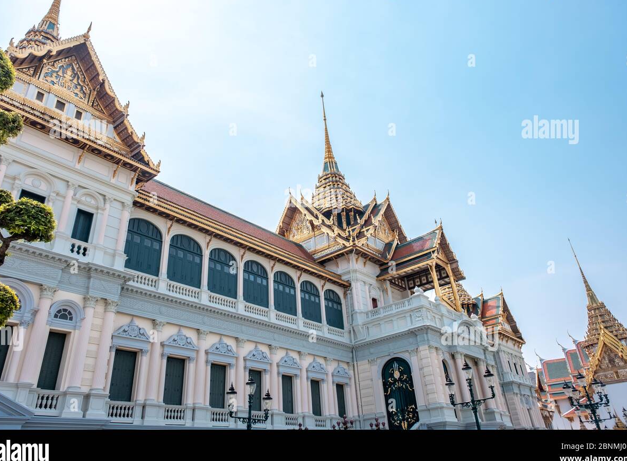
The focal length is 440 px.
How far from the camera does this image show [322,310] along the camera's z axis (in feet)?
83.1

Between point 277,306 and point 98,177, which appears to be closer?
point 98,177

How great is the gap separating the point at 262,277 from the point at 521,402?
27761 mm

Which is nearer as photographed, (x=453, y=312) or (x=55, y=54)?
(x=55, y=54)

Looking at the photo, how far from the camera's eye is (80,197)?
15916 millimetres

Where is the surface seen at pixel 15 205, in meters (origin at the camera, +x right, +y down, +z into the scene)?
(-6.08, -0.51, 8.95)

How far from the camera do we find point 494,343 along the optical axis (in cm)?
3795

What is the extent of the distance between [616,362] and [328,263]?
4320cm

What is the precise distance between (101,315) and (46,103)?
8.14 m

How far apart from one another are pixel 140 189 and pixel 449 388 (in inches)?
711

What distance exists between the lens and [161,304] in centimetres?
1740

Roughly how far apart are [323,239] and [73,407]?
62.7 feet

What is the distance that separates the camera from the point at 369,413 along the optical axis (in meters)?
23.7

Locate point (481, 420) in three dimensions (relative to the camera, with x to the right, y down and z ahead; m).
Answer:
(9.74, 11.04, 25.60)

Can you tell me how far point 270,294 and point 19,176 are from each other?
12.1 metres

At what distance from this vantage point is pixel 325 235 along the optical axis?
29.7m

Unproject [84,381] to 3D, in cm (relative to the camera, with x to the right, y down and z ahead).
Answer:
(-699, 462, 1347)

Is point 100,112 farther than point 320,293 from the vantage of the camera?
No

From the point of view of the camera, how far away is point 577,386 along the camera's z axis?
5043 cm

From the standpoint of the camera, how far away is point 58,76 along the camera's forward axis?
16.9 metres

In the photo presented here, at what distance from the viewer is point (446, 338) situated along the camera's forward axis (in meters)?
24.6
